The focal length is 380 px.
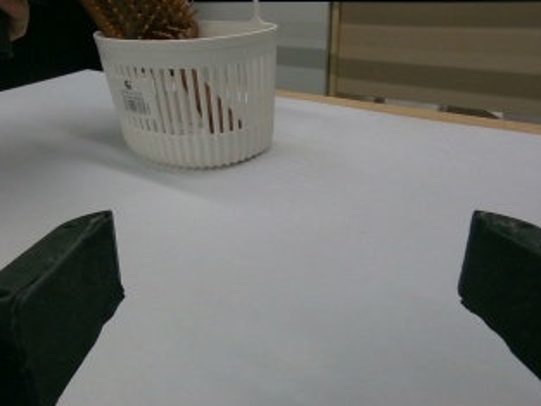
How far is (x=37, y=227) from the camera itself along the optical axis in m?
0.244

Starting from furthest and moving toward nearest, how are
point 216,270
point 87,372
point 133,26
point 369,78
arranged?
point 369,78 → point 133,26 → point 216,270 → point 87,372

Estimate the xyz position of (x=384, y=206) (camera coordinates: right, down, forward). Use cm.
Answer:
(7.7, 0.2, 25.9)

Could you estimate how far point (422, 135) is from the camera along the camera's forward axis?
364 millimetres

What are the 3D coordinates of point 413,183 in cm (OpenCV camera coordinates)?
(10.7, -1.4, 28.4)

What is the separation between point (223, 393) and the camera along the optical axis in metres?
0.145

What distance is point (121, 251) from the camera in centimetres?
22.1

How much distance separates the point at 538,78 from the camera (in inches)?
46.40

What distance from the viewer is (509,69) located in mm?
1206

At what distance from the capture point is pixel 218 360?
0.158 m

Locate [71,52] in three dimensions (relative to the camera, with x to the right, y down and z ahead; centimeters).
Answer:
(-46.6, -35.3, 85.6)

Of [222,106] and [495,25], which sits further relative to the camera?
[495,25]

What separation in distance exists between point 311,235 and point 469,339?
3.87 inches

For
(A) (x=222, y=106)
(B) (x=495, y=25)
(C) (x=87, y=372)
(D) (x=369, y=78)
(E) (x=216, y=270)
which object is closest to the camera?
(C) (x=87, y=372)

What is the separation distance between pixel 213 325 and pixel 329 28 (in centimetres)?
144.6

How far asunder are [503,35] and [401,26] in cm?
30.7

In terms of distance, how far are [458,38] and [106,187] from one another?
51.28 inches

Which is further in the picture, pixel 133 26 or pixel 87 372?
pixel 133 26

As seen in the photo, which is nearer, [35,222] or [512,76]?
[35,222]

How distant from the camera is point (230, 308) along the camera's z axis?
0.599 ft

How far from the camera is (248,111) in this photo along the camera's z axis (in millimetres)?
299

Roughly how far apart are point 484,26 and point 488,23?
0.039ft

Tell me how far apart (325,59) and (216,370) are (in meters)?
1.473
